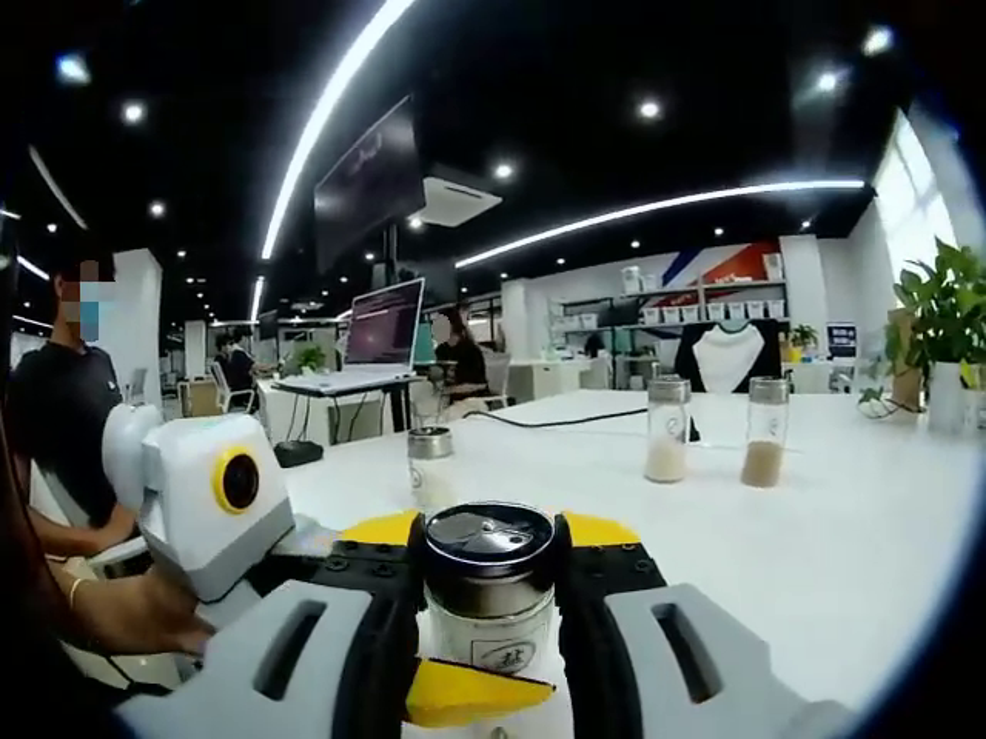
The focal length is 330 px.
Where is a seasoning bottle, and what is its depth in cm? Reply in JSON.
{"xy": [429, 445], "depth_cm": 30.6}
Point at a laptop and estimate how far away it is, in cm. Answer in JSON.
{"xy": [385, 316], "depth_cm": 86.1}
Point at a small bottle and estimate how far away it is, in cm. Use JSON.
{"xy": [669, 393], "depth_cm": 32.7}
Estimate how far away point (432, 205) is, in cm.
315.6
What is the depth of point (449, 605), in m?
0.087
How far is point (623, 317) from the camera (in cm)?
370.3
